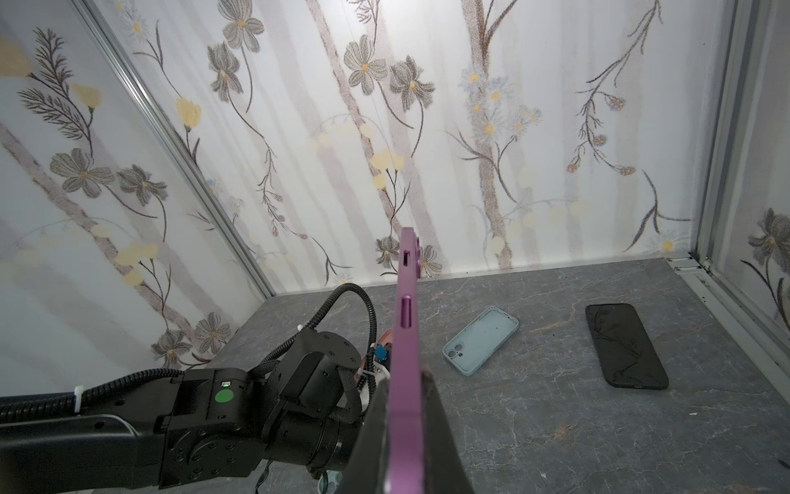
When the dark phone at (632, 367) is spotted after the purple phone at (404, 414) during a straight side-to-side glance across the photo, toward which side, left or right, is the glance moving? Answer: right
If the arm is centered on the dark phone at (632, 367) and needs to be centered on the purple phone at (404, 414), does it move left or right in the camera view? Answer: left
